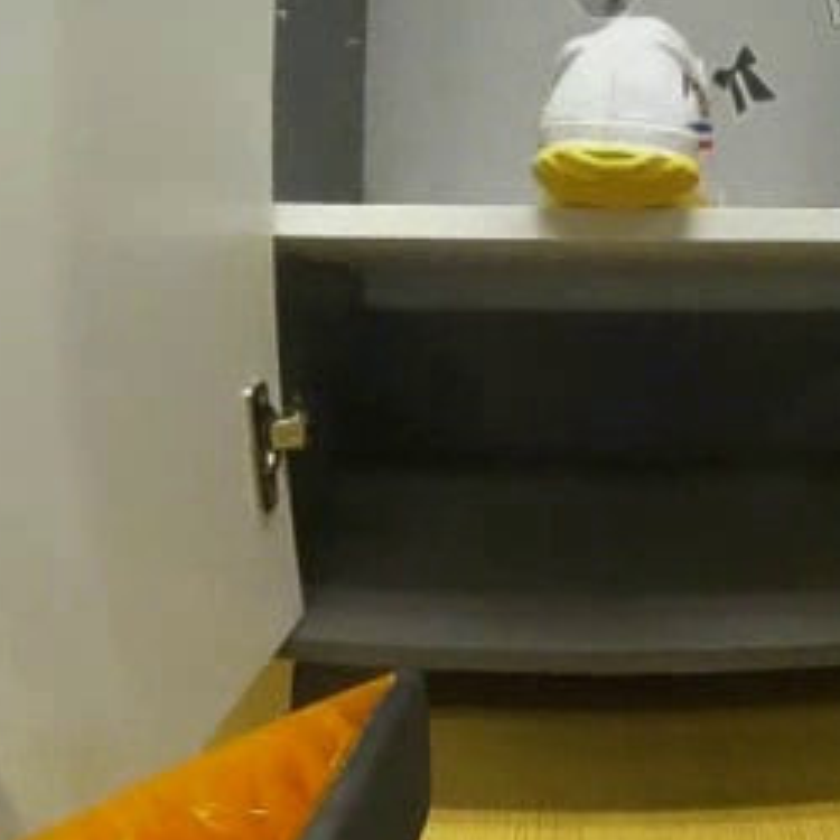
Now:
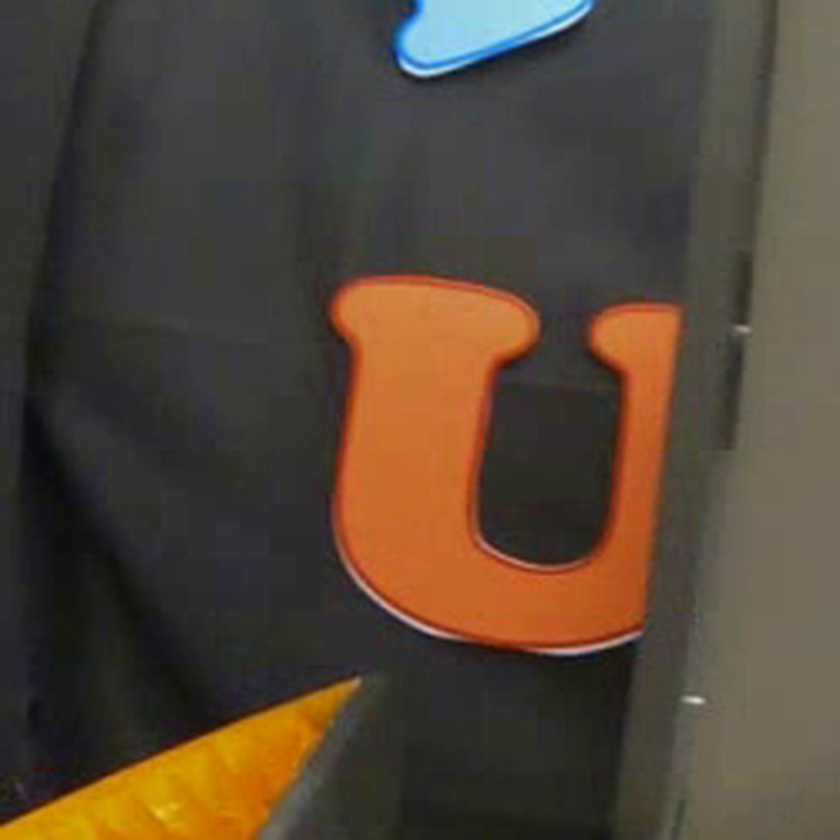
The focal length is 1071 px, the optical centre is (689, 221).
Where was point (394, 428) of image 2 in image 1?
hidden
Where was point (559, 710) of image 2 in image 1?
hidden
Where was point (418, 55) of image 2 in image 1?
out of view
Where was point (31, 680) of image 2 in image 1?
out of view
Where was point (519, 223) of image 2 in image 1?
out of view
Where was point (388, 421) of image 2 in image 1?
hidden
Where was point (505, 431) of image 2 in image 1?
hidden
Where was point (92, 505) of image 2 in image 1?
out of view
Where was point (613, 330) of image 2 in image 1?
out of view
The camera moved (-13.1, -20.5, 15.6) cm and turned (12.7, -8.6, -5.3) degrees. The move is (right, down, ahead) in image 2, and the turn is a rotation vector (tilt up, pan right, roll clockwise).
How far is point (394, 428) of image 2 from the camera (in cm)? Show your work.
Match in image 1: hidden, so can't triangulate
Estimated depth ~ 75.0 cm
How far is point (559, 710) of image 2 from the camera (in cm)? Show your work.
Match in image 1: hidden, so can't triangulate
Estimated depth ~ 68.7 cm
